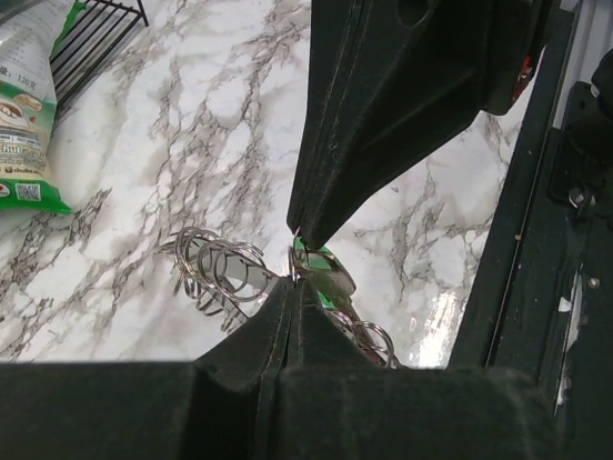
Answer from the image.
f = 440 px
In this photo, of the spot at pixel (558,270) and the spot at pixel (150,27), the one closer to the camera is the spot at pixel (558,270).
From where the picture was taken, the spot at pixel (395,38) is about 11 cm away.
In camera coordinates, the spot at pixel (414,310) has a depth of 41 cm.
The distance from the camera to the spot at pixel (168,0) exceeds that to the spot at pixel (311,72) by 46 cm.
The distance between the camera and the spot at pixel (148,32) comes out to 56 cm.
